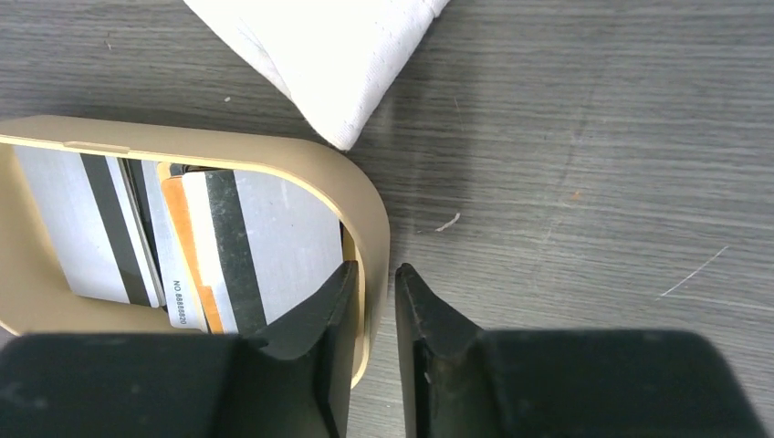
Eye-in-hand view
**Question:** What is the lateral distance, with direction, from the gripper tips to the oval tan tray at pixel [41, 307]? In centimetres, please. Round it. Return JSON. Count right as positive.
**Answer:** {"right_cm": -16}

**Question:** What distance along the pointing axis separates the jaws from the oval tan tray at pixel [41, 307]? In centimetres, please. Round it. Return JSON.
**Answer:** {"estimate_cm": 1}

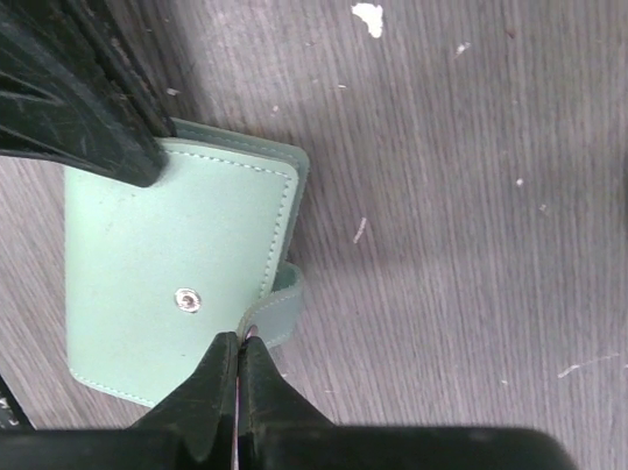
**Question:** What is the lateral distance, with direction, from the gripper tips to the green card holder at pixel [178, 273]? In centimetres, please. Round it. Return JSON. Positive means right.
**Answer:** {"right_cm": -2}

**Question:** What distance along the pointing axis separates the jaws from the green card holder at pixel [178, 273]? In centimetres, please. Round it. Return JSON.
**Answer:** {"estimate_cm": 3}

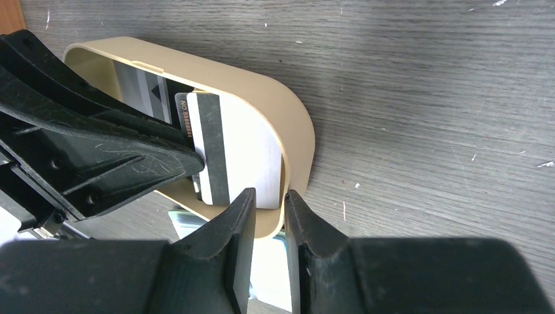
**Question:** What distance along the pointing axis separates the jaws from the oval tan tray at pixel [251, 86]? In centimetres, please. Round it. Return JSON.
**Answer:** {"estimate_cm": 4}

